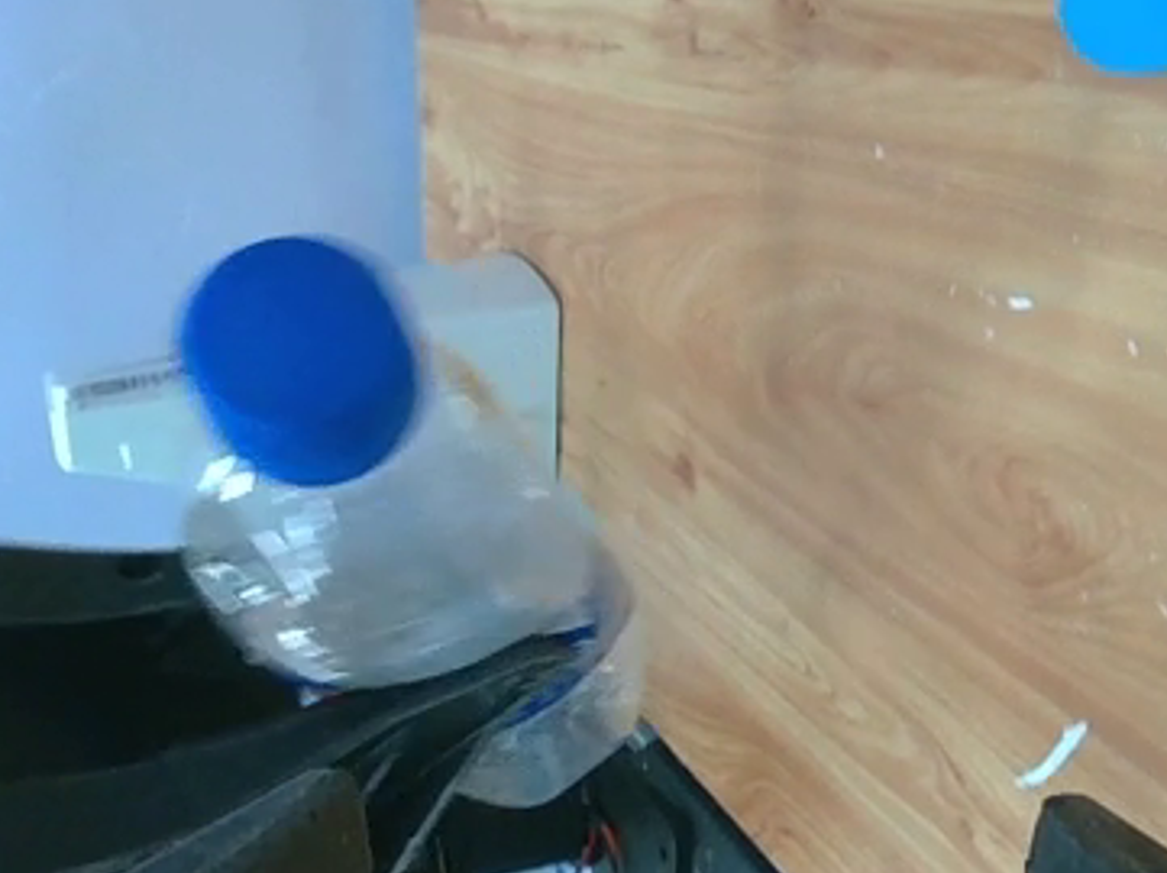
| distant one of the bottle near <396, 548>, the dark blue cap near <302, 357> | bottle |
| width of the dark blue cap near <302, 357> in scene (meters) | 0.027 |
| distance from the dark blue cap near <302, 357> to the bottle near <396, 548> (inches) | 1.8 |
